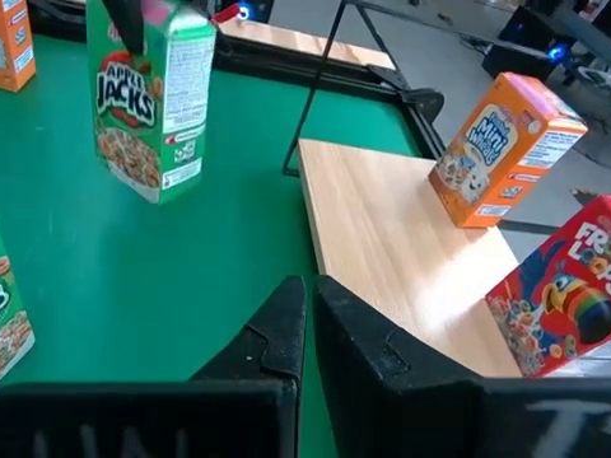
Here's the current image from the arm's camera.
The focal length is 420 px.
To reach the horizontal middle of the picture, the orange box at (522, 129) must slide left.
The vertical direction in the picture that takes the orange box at (522, 129) to the red cereal box at (592, 297) is down.
Centring the red cereal box at (592, 297) horizontally in the photo means moving it to the left.
